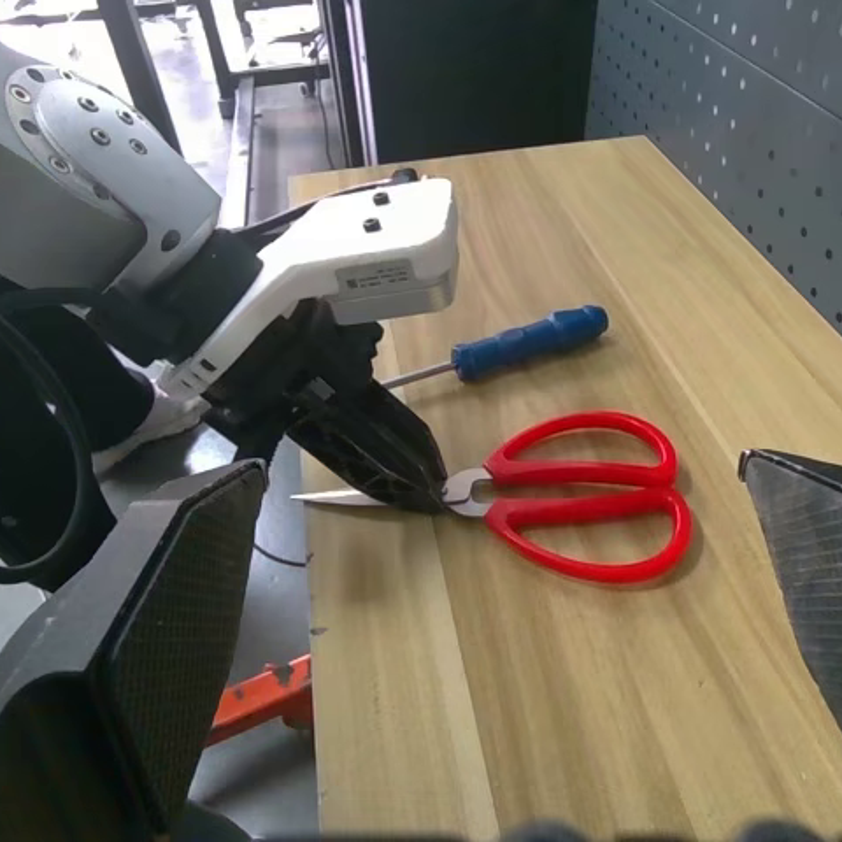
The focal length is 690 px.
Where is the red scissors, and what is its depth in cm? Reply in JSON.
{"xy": [651, 492], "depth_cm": 28.1}
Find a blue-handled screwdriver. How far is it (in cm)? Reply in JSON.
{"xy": [569, 328], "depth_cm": 34.6}
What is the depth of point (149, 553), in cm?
7.2
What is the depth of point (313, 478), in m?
0.305
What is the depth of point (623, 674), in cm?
23.5
